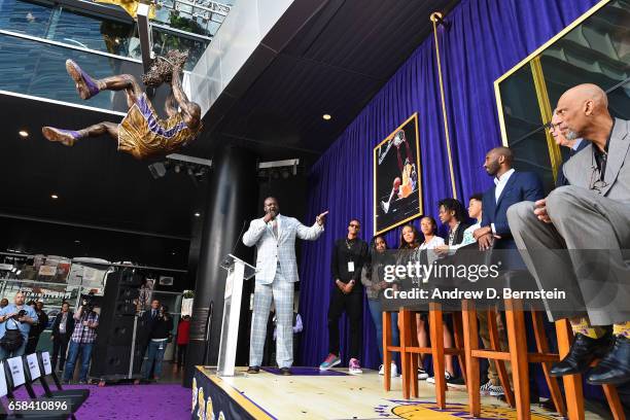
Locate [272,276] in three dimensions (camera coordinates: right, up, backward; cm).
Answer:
(-36, -55, -340)

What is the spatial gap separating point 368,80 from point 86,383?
19.3 ft

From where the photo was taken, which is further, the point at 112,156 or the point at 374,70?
the point at 112,156

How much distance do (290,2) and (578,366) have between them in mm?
3890

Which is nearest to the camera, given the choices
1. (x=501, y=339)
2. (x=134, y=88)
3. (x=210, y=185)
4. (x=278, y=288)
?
(x=501, y=339)

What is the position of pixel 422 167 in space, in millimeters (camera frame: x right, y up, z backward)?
(1125, 447, -4266)

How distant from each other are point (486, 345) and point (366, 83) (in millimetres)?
3627

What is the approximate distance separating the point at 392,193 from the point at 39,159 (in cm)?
709

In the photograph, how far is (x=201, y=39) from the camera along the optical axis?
6973 millimetres

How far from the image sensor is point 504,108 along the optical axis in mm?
3160

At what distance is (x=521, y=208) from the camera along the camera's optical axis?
146 cm

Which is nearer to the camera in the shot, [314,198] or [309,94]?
[309,94]

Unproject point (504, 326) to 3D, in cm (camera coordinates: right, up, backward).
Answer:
(121, -75, -261)

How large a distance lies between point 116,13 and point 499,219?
24.9ft

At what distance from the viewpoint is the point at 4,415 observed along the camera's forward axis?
1.78 metres

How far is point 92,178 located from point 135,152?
16.1 ft

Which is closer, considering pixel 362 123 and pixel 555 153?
pixel 555 153

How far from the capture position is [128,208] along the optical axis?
1075cm

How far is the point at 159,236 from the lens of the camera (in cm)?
1328

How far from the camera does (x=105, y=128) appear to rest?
4.78 meters

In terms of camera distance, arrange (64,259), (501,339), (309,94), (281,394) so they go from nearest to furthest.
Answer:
1. (281,394)
2. (501,339)
3. (309,94)
4. (64,259)

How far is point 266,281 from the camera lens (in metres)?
3.40

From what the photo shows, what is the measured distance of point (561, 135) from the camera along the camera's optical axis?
1648 mm
